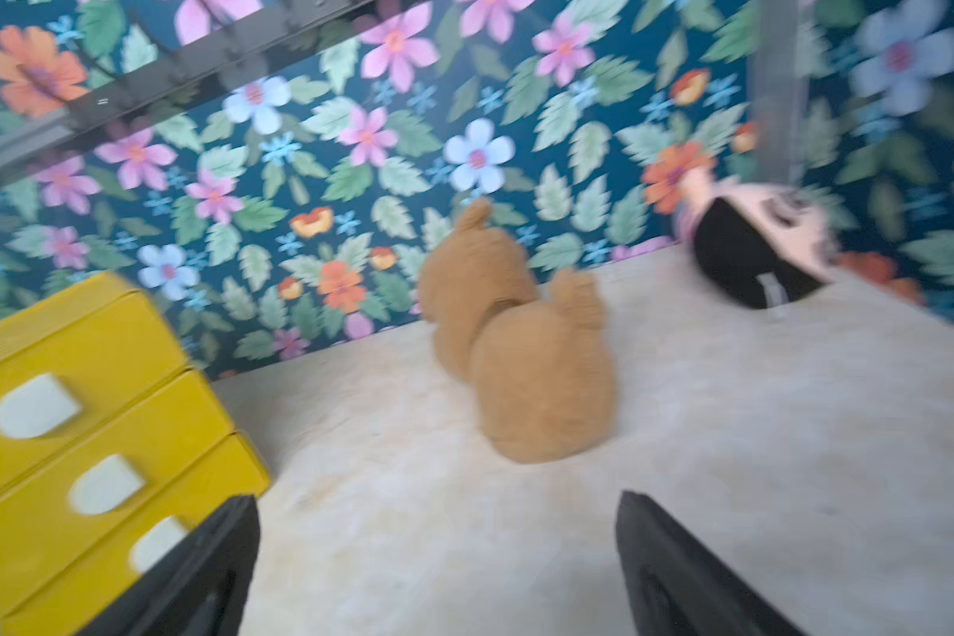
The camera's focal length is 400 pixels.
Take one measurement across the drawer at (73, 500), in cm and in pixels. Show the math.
Real span: about 6.6 cm
Edges: (48, 464), (100, 537)
Apparent span = sqrt((100 - 48)^2 + (537 - 464)^2) = 90 px
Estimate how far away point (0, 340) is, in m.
0.297
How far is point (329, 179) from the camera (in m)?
0.560
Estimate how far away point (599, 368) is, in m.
0.263
